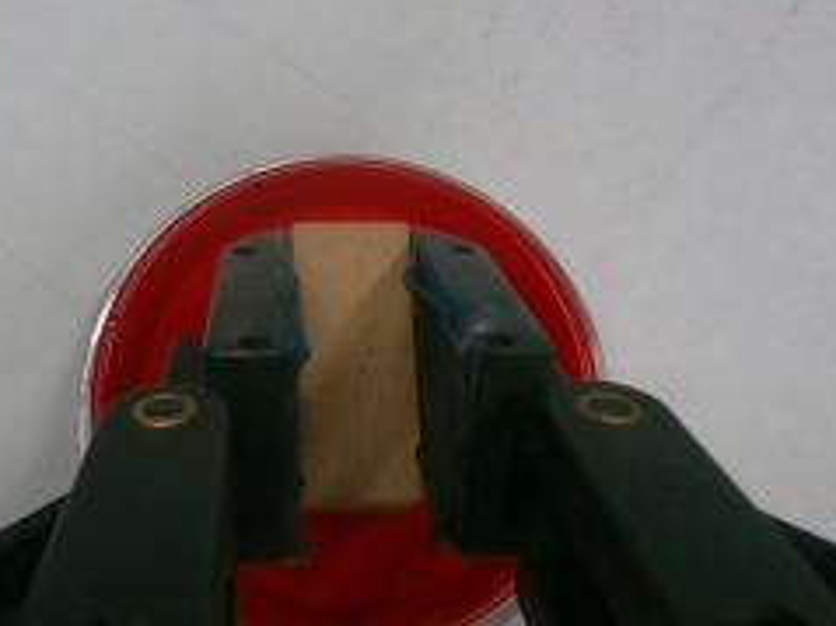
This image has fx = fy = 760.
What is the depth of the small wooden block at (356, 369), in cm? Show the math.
Real size ~ 3.9 cm
Edges: (350, 224), (363, 514)
Size in pixels = sqrt((363 - 350)**2 + (514 - 224)**2) = 290 px
Distance = focal length * real size / size in pixels = 760 * 3.9 / 290 = 10.2 cm
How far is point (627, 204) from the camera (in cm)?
13.7
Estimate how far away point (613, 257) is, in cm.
13.5
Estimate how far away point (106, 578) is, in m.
0.056
